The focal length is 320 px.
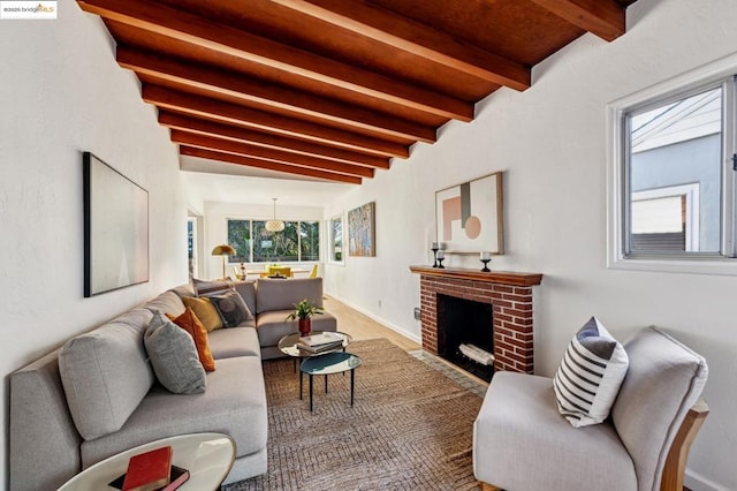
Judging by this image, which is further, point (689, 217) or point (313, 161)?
point (313, 161)

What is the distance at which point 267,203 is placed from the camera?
8.66 m

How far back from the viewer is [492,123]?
2.90 m

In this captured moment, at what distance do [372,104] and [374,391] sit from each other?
2.63 m

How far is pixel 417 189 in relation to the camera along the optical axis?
4.08 meters

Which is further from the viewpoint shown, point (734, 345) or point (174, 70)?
point (174, 70)

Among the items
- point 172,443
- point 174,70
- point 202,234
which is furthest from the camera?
point 202,234

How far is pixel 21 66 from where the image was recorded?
131 centimetres

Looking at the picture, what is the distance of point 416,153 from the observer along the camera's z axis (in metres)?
4.10

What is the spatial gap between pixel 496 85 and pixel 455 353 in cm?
268

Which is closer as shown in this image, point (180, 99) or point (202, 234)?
point (180, 99)

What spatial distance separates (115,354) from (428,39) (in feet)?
7.99

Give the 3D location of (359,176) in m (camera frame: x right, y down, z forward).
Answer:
(-0.15, -1.20, 5.65)

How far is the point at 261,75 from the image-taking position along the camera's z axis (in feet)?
8.85

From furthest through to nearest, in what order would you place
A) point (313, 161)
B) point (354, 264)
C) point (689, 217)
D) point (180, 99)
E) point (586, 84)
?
point (354, 264)
point (313, 161)
point (180, 99)
point (586, 84)
point (689, 217)

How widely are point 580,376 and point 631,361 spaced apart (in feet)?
0.80

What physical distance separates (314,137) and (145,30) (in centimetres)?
169

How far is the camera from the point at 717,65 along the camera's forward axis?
1519 mm

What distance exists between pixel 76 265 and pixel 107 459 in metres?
1.01

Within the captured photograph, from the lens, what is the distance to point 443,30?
2.10 meters

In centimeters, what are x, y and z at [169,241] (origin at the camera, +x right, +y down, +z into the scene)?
(-241, -5, 390)

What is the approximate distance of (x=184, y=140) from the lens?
159 inches

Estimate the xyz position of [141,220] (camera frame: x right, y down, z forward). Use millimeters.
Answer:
(-1898, -207, 2684)
